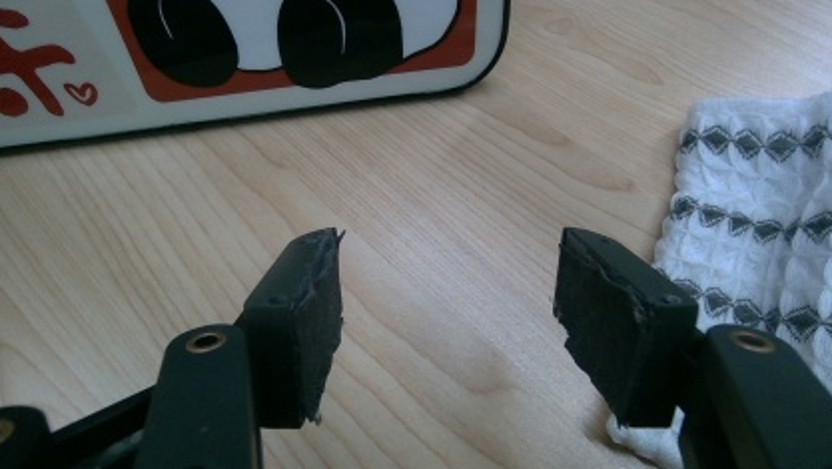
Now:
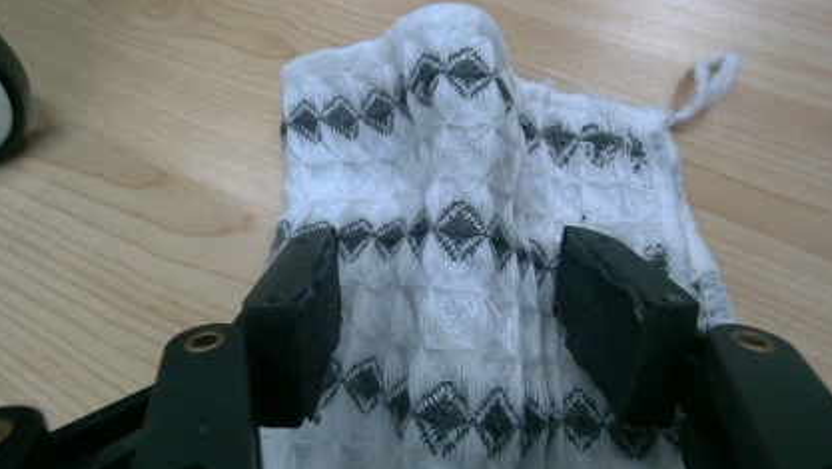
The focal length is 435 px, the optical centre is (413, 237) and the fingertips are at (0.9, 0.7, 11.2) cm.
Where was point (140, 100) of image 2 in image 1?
[545, 85]
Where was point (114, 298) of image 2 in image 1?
[535, 209]
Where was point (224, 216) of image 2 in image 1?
[613, 178]
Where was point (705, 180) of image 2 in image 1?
out of view
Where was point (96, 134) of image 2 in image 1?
[515, 100]
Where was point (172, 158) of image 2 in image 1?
[572, 131]
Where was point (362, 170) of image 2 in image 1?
[746, 181]
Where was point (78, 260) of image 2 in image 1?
[507, 179]
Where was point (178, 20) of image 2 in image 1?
[572, 38]
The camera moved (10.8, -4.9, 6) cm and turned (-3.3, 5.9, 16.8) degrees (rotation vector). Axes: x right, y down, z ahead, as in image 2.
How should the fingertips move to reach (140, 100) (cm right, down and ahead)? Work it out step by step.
Same point in image 1: (545, 85)
Lens distortion: small
Corrected for the turn = (545, 85) rotated by (3.3, -5.9, -16.8) degrees = (448, 34)
Disparity in x = 448 - 140 = 308 px
Pixels from centre = 448 - 413 = 35 px
Depth = (focal length × move right - pixels from centre × move ahead) / disparity = (435 × 10.8 - 35 × 6) / 308 = (4698 - 210) / 308 = 4488 / 308 = 14.6 cm
Right of the camera = (x - centre x) × depth / focal length = (140 - 413) × 14.6 / 435 = -9.2 cm
Down from the camera = (y - centre y) × depth / focal length = (100 - 237) × 14.6 / 435 = -4.6 cm
From the fingertips = (right, down, depth) - fingertips = (-9.2, -4.6, 14.6) - (0.9, 0.7, 11.2) = (-10.1, -5.3, 3.4) cm
Would closing now pinch that exact spot? no
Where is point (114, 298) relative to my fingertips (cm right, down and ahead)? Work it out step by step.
Same point in image 1: (535, 209)
Lens distortion: small
Corrected for the turn = (535, 209) rotated by (3.3, -5.9, -16.8) degrees = (473, 158)
Disparity in x = 473 - 114 = 359 px
Pixels from centre = 473 - 413 = 60 px
Depth = (focal length × move right - pixels from centre × move ahead) / disparity = (435 × 10.8 - 60 × 6) / 359 = (4698 - 360) / 359 = 4338 / 359 = 12.1 cm
Right of the camera = (x - centre x) × depth / focal length = (114 - 413) × 12.1 / 435 = -8.3 cm
Down from the camera = (y - centre y) × depth / focal length = (298 - 237) × 12.1 / 435 = 1.7 cm
From the fingertips = (right, down, depth) - fingertips = (-8.3, 1.7, 12.1) - (0.9, 0.7, 11.2) = (-9.2, 1.0, 0.9) cm
Would closing now pinch that exact spot? no
